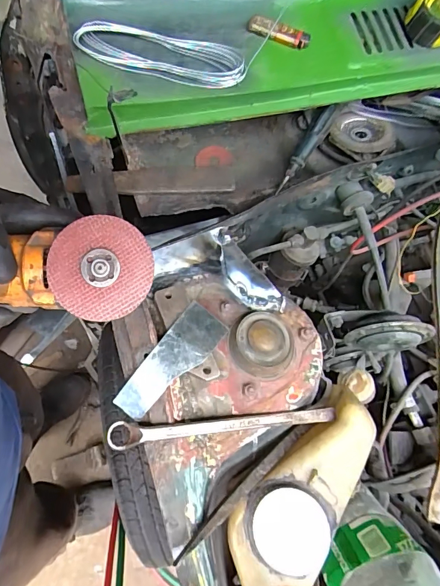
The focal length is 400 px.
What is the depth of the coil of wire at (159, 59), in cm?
50.0
